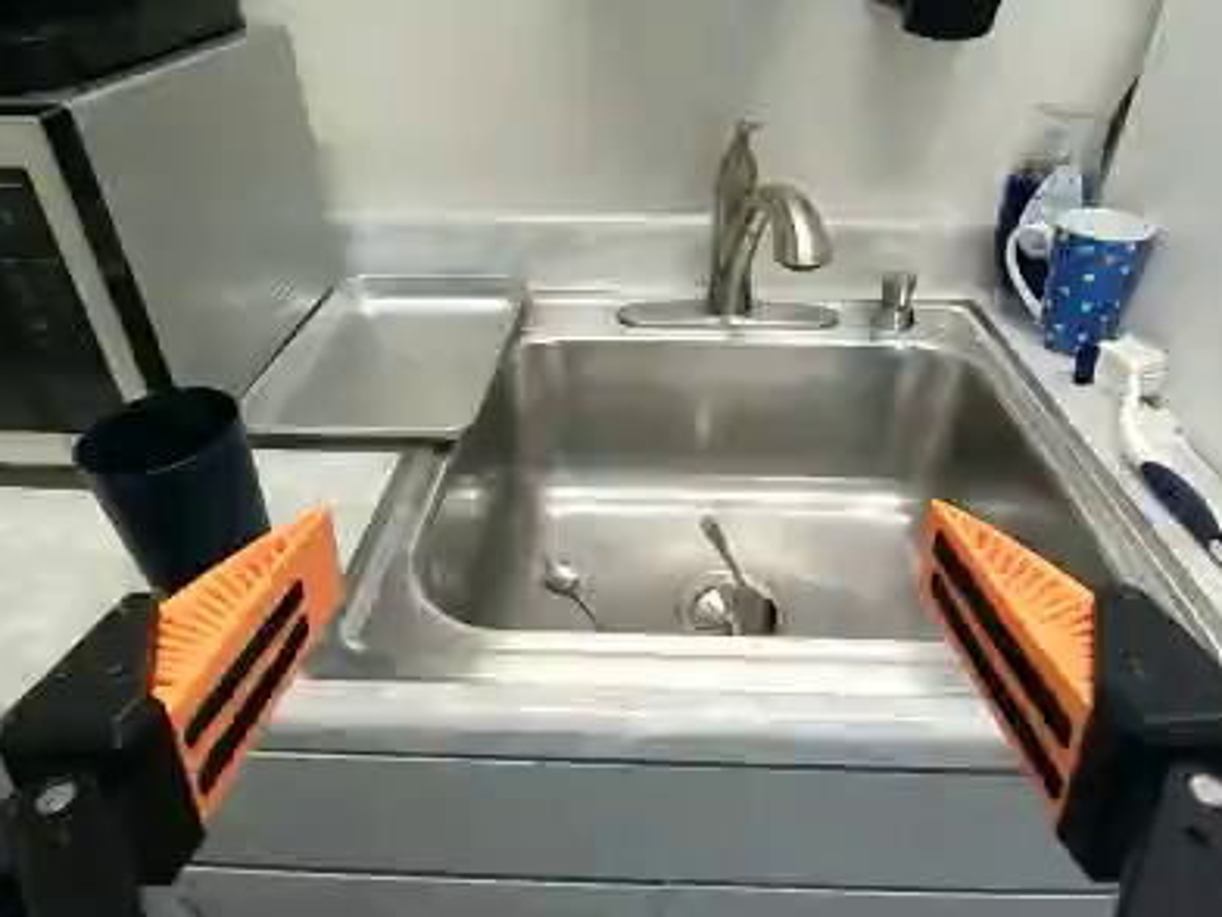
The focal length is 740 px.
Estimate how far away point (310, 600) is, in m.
0.168
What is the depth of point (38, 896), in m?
0.091
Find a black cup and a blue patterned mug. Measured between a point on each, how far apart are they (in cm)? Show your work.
Black cup: at (204, 497), depth ~ 43.7 cm
Blue patterned mug: at (1098, 247), depth ~ 73.2 cm
Offset across the image ~ 74.3 cm
Depth offset = 73.2 - 43.7 = 29.5 cm
Total distance = sqrt(offset across the image**2 + depth offset**2) = sqrt(74.3**2 + 29.5**2) = 79.9 cm
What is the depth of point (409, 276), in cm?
95.0
